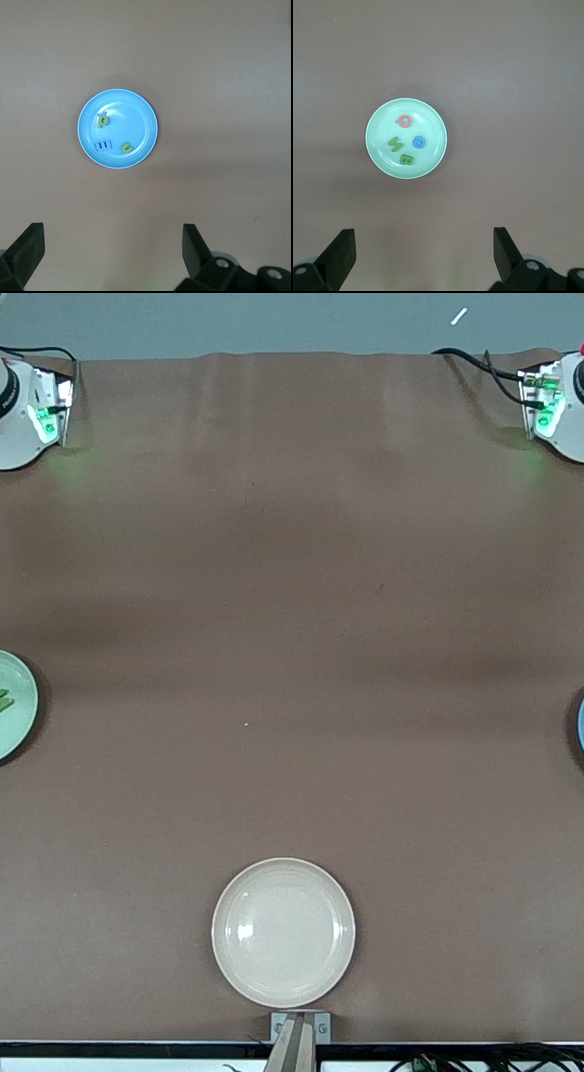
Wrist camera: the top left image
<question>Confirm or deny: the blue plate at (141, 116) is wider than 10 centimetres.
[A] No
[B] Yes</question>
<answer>[B] Yes</answer>
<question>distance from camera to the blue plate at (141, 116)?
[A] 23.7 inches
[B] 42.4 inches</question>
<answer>[A] 23.7 inches</answer>
